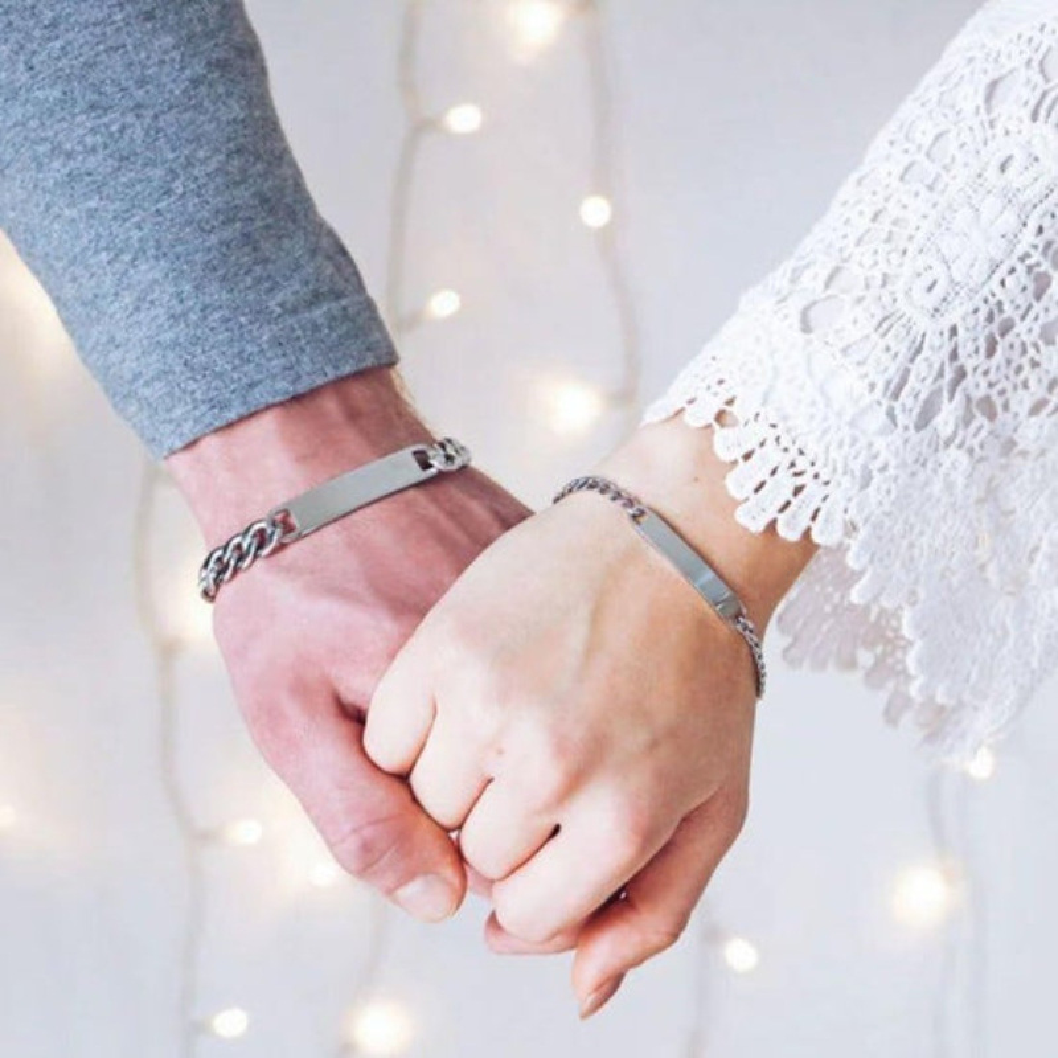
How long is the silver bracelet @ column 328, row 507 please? Approx. 72 millimeters
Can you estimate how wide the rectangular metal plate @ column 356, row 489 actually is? Approx. 9 millimeters
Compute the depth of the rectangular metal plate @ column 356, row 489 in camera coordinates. Approx. 649 millimeters
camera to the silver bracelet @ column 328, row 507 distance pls Approx. 645 millimeters
